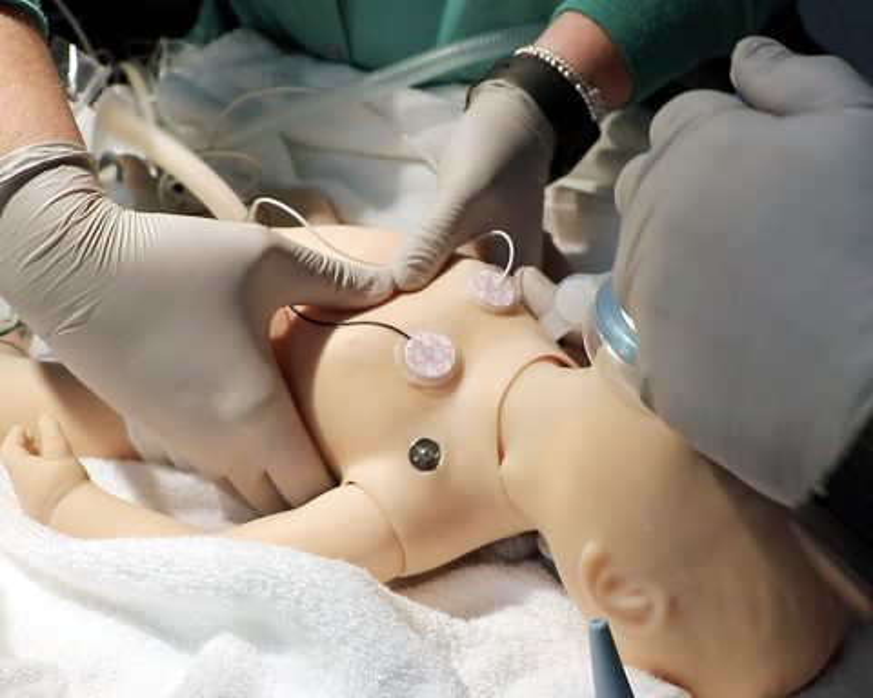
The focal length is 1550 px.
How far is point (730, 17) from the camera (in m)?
0.782
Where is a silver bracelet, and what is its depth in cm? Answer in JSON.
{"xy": [571, 77], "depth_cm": 75.2}
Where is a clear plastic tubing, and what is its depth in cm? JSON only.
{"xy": [393, 79], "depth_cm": 81.2}
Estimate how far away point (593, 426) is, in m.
0.614
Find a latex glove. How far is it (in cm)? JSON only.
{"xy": [484, 184], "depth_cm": 71.9}
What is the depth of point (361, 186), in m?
0.831
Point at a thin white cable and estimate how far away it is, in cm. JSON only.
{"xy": [306, 226], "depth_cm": 73.2}
